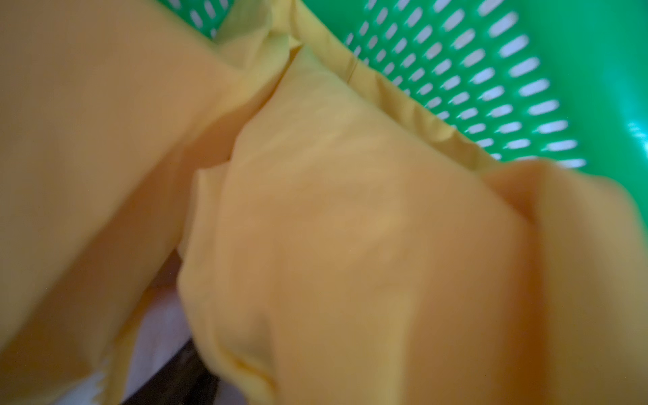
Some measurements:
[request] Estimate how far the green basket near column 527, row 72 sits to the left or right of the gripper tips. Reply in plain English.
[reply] Centering the tool tip on the green basket near column 527, row 72 calls for a sideways translation of 6.8 cm right.
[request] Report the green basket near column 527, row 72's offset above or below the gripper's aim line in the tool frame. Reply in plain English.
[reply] In the tool frame, the vertical correction needed to align with the green basket near column 527, row 72 is 8.9 cm up.
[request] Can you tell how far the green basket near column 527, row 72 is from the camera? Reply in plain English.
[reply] The depth of the green basket near column 527, row 72 is 7.4 cm.
